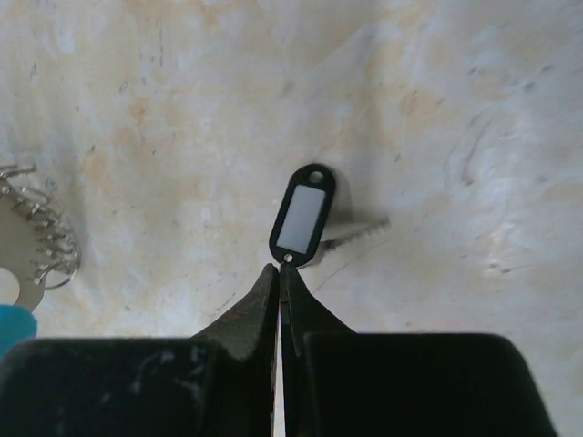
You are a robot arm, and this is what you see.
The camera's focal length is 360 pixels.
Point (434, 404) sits three centimetres from the camera.
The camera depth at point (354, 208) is seventeen centimetres.
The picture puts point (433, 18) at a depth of fourteen centimetres.
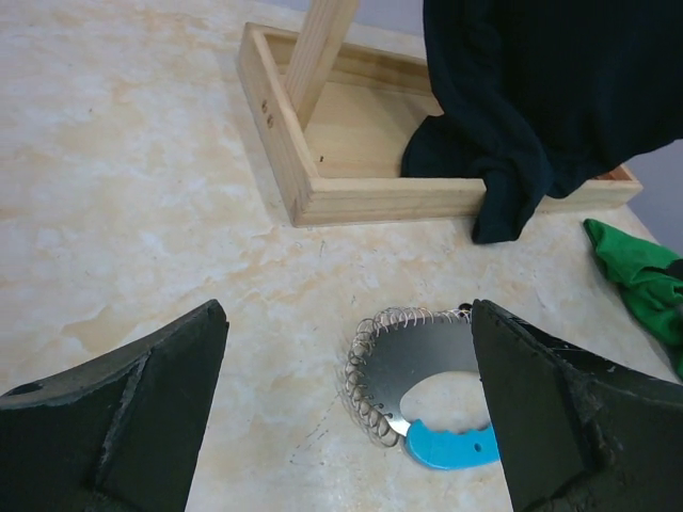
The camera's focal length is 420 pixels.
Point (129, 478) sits nine centimetres from the camera.
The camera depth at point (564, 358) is nine centimetres.
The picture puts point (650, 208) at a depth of seventy centimetres.
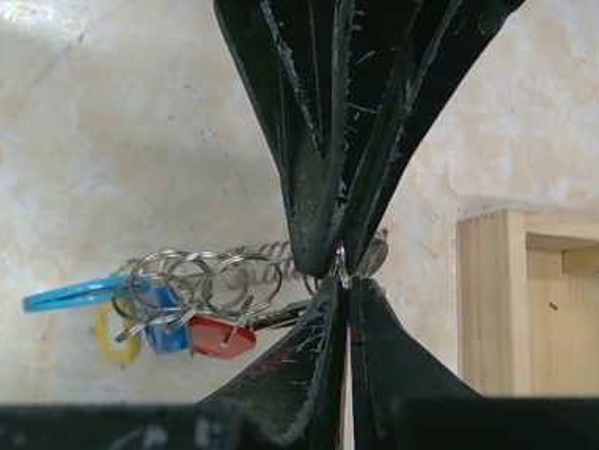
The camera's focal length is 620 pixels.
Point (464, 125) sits forty-three centimetres from the camera.
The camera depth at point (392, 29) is eleven centimetres.
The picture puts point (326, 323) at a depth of eleven centimetres.
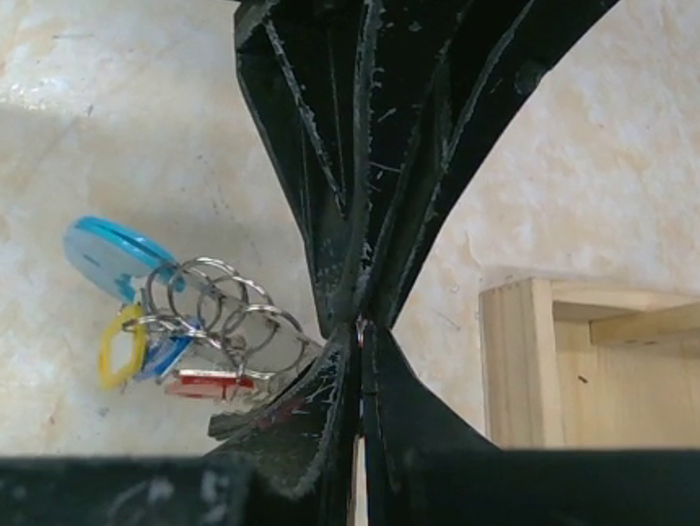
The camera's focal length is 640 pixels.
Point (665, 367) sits forty-seven centimetres from the camera.
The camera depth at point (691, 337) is forty centimetres.
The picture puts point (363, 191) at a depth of thirteen centimetres.
